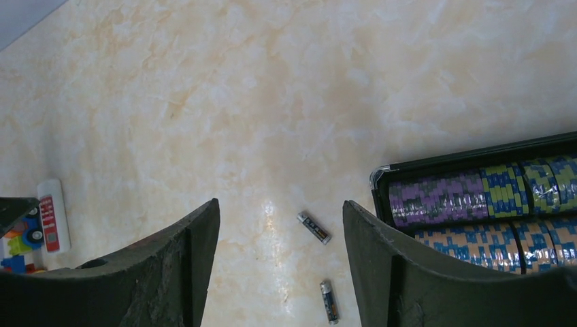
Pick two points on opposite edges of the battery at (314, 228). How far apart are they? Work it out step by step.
Physical size ≈ 4.2 cm
Endpoints: (298, 213), (328, 241)
Apparent size = √((328 − 298)² + (241 − 213)²) = 41 px
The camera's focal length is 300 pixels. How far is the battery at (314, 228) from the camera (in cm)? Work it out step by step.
Depth = focal length × physical size / apparent size = 300 × 4.2 / 41 = 30.7 cm
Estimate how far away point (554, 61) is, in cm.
22.9
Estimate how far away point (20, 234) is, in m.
0.536
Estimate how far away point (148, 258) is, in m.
0.077
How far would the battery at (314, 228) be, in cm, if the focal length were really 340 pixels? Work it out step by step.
Depth = focal length × physical size / apparent size = 340 × 4.2 / 41 = 34.8 cm
